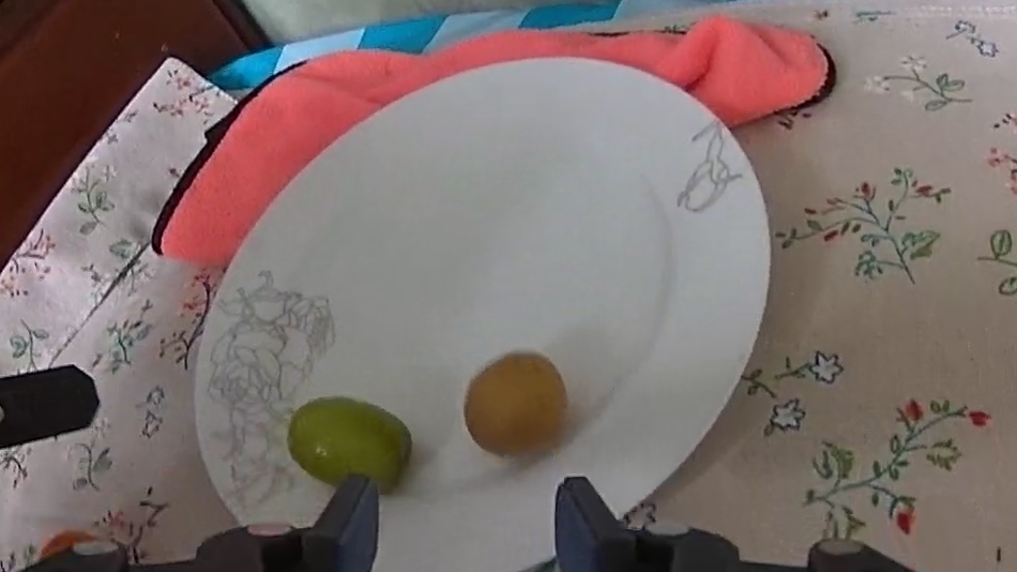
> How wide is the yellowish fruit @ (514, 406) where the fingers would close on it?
approx. 1.1 inches
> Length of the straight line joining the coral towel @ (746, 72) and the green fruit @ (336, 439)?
approx. 7.4 inches
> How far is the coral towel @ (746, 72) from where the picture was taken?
approx. 10.4 inches
